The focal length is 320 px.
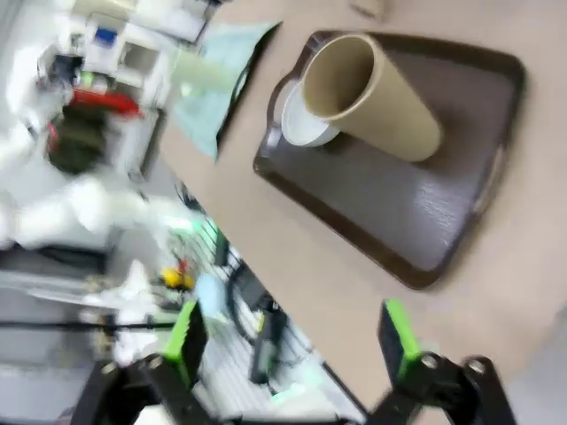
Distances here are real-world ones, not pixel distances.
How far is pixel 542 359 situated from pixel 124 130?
4.404m

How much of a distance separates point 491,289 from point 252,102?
22.45 inches

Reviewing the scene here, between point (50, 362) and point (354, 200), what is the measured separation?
168.87 inches

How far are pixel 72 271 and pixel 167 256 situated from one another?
180.95 inches

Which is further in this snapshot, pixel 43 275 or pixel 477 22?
pixel 43 275

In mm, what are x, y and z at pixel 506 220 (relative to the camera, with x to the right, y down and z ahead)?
(223, 0, 275)

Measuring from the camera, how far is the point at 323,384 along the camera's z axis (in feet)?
1.829

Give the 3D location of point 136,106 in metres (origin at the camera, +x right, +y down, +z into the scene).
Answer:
(-1.901, -1.430, 3.581)

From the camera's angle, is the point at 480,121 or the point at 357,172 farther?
the point at 357,172

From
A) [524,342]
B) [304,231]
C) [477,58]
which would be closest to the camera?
[524,342]

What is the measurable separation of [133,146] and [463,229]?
431.2cm

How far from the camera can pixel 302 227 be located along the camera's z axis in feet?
1.604

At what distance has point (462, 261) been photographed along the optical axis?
30.6 centimetres

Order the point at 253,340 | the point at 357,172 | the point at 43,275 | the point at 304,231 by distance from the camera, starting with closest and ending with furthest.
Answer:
the point at 357,172 → the point at 304,231 → the point at 253,340 → the point at 43,275

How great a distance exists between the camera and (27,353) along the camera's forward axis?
2.733 metres

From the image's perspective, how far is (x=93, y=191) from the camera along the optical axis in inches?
33.69

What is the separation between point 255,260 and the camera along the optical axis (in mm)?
561

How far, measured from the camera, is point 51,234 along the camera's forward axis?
781 mm

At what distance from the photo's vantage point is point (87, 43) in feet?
9.562

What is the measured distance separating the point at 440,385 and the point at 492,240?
10.32 inches

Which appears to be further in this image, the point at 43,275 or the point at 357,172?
the point at 43,275

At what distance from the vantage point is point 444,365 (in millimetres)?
89

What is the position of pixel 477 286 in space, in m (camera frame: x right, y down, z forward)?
(0.196, 0.069, 0.288)
